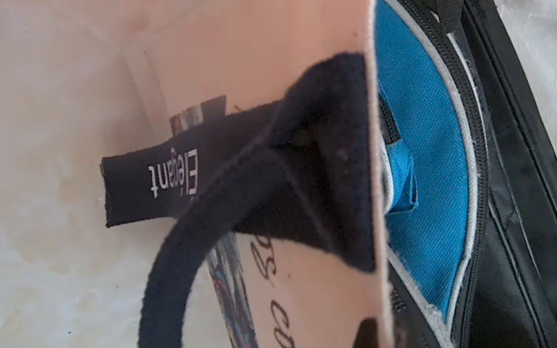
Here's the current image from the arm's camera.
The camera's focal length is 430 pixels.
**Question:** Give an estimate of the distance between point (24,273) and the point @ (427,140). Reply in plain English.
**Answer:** As the crow flies, point (24,273) to the point @ (427,140) is 9.4 inches.

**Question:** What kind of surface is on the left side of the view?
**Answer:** A pale, glossy, marbled surface

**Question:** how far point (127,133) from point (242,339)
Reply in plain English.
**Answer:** Point (242,339) lies at a distance from point (127,133) of about 7.1 inches.

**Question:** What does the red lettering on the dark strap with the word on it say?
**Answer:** It's white lettering, reading "Elegant".

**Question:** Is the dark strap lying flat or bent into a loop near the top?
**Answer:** The strap is bent and folded over near the top rather than lying flat.

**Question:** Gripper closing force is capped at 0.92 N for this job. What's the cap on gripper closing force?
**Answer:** The gripper closing force is capped at 0.92 N.

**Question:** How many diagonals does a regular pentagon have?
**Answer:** A regular pentagon has five diagonals.

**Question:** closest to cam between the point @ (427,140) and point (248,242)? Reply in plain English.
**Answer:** Of the two, the point @ (427,140) and point (248,242), the one nearest the camera is point (248,242).

